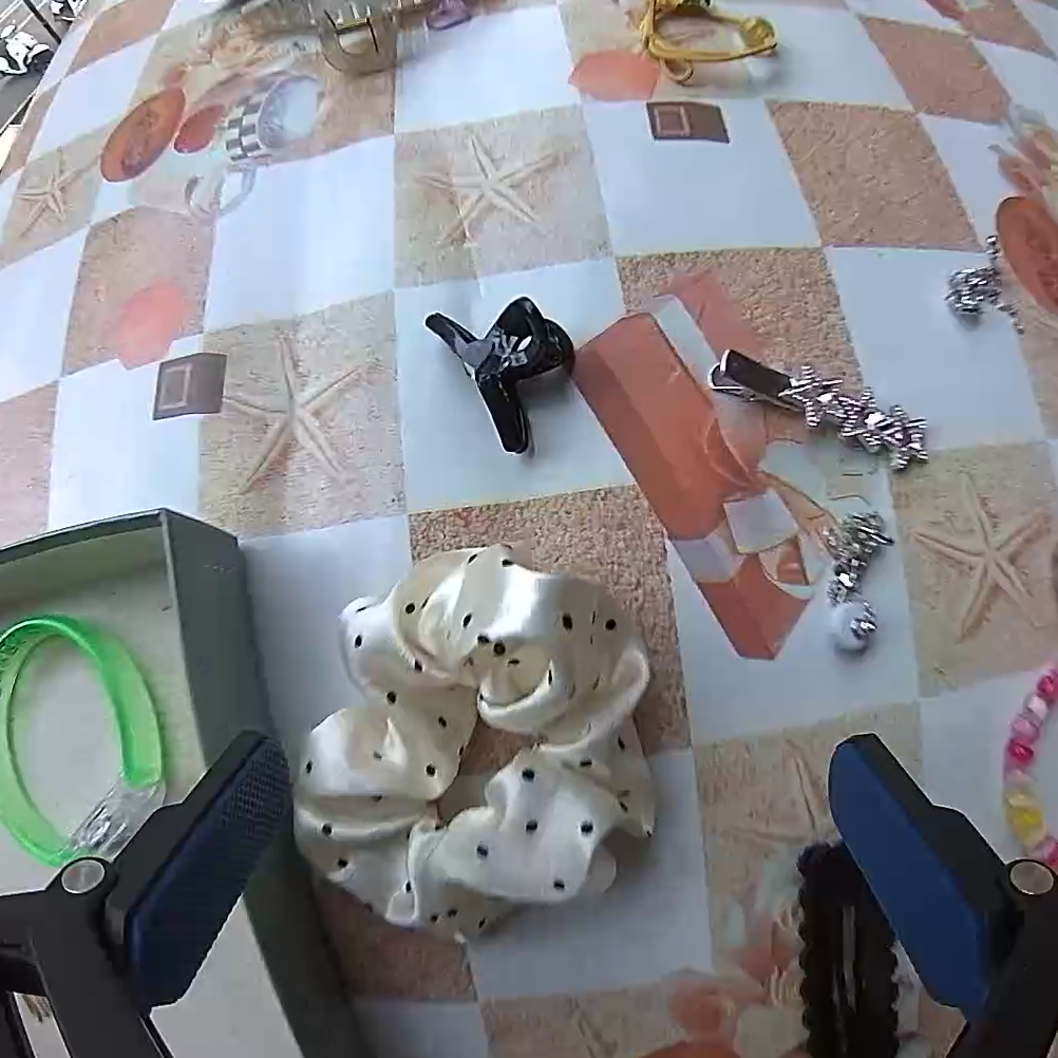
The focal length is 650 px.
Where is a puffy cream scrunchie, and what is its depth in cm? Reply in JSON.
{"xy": [507, 641], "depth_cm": 11.4}
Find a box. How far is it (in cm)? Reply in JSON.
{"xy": [266, 1041], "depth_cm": 14.0}
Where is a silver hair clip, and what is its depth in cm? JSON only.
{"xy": [806, 393], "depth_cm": 15.6}
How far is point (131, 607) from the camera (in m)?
0.158
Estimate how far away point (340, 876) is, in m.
0.141
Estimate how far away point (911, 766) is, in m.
0.151
